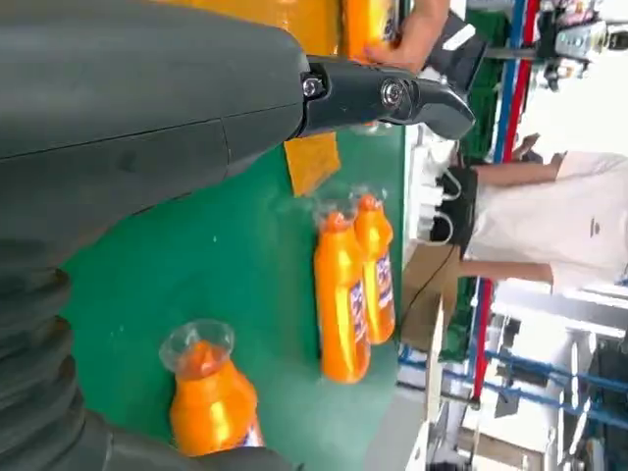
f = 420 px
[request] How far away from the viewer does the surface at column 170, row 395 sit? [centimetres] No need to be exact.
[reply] 39 cm
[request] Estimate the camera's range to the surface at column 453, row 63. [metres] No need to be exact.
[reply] 0.86 m
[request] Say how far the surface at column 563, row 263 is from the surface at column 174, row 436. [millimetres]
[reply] 1303 mm
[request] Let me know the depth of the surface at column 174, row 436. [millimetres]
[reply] 397 mm
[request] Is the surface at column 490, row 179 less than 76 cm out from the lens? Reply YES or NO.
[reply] NO
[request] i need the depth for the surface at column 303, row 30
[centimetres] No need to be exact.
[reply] 51 cm
